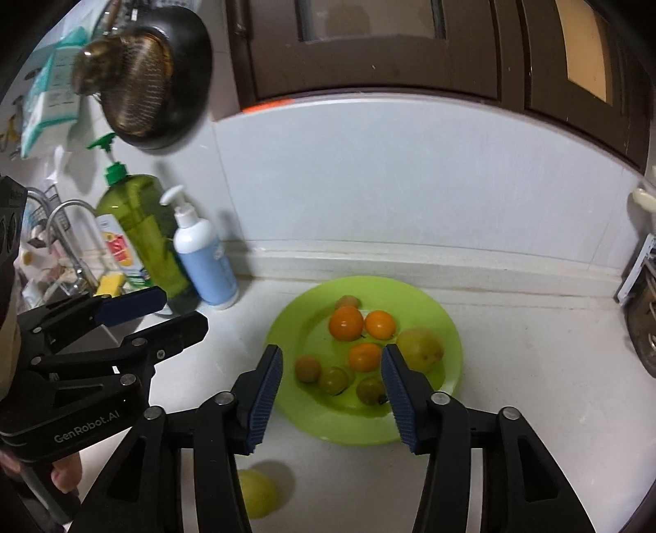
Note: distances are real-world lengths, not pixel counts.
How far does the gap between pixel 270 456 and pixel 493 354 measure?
0.273m

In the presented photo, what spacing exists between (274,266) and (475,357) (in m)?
0.307

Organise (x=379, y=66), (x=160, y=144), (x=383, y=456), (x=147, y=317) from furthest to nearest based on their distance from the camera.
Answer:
1. (x=147, y=317)
2. (x=160, y=144)
3. (x=379, y=66)
4. (x=383, y=456)

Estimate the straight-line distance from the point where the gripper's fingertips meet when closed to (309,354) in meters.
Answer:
0.160

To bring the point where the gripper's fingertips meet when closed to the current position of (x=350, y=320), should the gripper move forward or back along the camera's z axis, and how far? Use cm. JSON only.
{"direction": "forward", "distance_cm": 14.2}

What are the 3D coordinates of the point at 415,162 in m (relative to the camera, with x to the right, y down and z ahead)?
(0.095, -0.134, 0.250)

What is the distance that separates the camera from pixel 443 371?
0.759 ft

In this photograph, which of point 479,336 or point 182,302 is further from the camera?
point 182,302

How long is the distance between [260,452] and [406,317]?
22.6 centimetres

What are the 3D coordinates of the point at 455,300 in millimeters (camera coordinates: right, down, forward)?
(174, 27, 324)

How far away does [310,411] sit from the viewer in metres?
0.219

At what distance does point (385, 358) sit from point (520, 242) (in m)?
0.308

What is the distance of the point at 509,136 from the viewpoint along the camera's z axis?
19.6cm

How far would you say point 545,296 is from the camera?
0.989ft

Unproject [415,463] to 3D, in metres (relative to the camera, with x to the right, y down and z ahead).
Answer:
(0.078, 0.167, 0.179)

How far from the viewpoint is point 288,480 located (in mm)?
177

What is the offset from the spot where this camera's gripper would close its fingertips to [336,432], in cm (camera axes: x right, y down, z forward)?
(0.3, 10.0, 7.0)

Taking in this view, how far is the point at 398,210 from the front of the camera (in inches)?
11.67

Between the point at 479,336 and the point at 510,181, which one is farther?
the point at 479,336

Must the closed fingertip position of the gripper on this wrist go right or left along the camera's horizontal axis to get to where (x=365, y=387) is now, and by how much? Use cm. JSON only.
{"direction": "right", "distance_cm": 3.1}

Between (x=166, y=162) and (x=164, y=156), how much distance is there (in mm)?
11

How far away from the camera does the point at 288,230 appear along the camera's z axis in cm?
34.8

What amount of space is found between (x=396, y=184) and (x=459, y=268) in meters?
0.144

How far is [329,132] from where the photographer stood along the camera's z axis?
246 millimetres

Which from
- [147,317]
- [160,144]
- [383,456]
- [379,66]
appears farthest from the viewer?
[147,317]

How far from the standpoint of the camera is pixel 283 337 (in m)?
0.287

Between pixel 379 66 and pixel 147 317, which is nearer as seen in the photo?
pixel 379 66
